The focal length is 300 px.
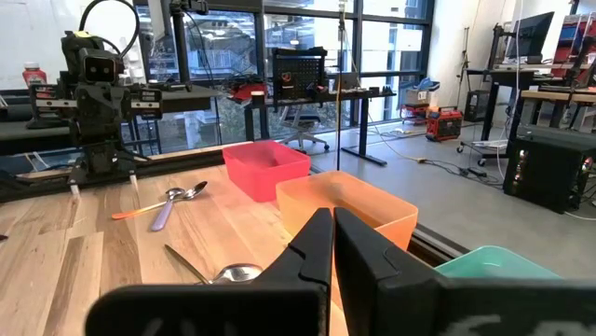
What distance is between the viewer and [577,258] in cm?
177.2

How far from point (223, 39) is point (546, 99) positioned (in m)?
3.248

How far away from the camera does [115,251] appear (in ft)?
1.374

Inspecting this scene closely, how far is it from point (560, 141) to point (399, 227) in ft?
8.816

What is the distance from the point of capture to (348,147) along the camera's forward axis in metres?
3.894

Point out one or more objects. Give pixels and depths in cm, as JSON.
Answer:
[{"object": "spoon", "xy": [233, 273], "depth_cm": 36.8}]

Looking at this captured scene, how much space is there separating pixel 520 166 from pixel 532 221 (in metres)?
0.547

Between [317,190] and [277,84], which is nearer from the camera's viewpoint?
[317,190]

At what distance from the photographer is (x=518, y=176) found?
99.71 inches

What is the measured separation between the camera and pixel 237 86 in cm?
269.7

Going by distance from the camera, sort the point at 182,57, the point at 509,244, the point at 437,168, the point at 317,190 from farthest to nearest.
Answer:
the point at 437,168 > the point at 509,244 > the point at 182,57 > the point at 317,190

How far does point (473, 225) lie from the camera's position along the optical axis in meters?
2.120

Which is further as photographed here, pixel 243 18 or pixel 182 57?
pixel 243 18

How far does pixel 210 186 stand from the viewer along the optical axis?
0.640 m

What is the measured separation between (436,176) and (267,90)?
1847 mm

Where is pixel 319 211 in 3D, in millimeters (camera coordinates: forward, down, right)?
(99, 14, 5)

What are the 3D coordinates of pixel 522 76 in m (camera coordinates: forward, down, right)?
(2.892, -0.893, 2.120)

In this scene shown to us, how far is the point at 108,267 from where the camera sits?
1.266 ft
